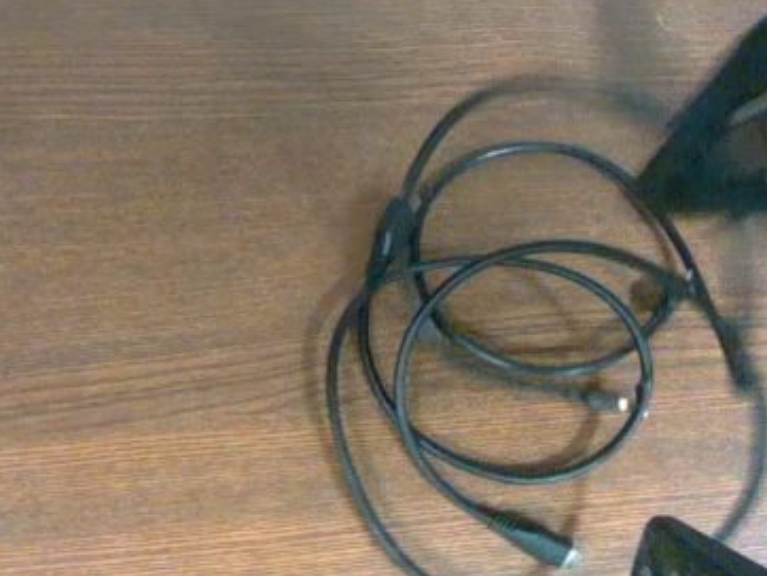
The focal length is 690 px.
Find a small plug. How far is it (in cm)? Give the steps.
Position in the image: (551, 547)
Edge pixels: (489, 519), (579, 562)
Span in the image = sqrt((579 - 489)^2 + (562 - 519)^2) = 100 px
True span: about 4.9 cm
Depth = focal length * true span / span in the image = 690 * 4.9 / 100 = 33.8 cm
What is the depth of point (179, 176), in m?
0.381
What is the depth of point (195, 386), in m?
0.349
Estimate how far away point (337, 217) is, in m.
0.382
